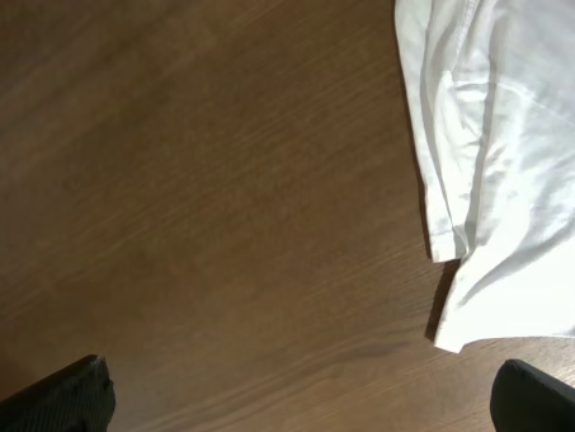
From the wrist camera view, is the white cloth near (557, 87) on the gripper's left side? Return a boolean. false
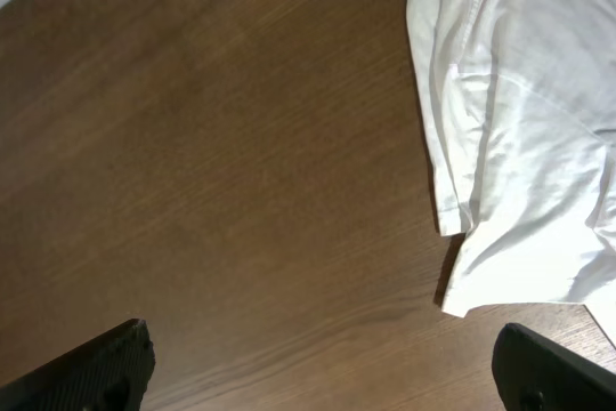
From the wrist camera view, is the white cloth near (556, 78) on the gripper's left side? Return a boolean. false
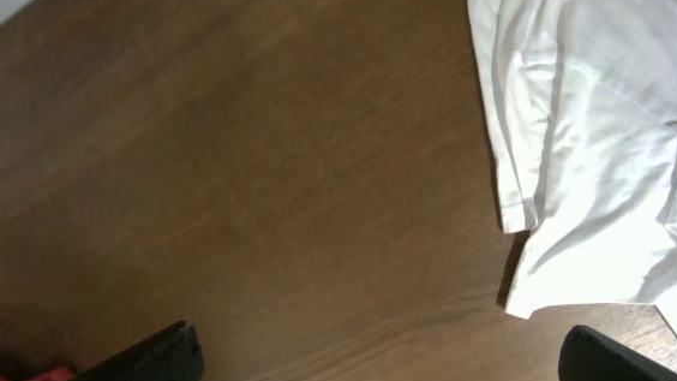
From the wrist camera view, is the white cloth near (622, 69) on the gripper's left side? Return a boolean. false
